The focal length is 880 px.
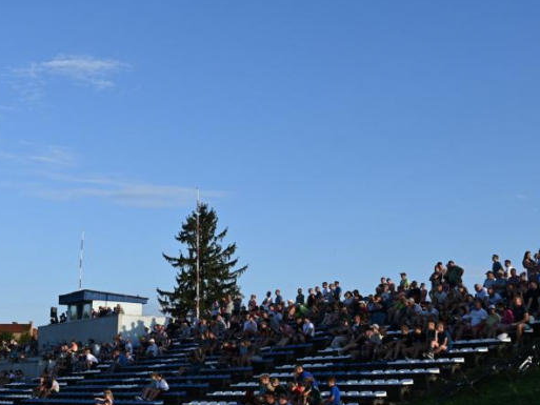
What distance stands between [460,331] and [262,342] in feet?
24.0

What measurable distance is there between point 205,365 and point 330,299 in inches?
176

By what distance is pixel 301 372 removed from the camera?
18723mm

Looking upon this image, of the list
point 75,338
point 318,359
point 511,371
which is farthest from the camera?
point 75,338

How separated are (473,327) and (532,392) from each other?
162 inches

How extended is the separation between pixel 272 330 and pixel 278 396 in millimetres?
9567

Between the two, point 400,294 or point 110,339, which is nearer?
point 400,294

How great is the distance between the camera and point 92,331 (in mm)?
40113

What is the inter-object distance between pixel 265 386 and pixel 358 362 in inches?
196

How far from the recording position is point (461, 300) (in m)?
22.4

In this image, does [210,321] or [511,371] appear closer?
[511,371]

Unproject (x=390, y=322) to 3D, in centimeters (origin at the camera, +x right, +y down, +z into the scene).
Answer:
(315, 316, 2330)

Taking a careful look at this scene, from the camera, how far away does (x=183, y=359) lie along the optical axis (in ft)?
99.2

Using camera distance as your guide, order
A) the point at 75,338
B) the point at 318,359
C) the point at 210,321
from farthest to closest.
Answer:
the point at 75,338 > the point at 210,321 > the point at 318,359

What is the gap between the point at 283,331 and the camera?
26095 millimetres

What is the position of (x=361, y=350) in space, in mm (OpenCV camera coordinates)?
(2264, 3677, 21930)

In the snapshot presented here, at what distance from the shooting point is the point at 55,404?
2974 centimetres

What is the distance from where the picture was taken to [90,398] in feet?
94.9

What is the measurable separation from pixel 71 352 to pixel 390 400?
69.0ft

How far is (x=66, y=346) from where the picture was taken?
37317 mm

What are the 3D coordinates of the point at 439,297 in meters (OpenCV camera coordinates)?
(4.40, 2.46, 23.06)

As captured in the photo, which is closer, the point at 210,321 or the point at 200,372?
the point at 200,372

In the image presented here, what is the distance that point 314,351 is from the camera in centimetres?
2472
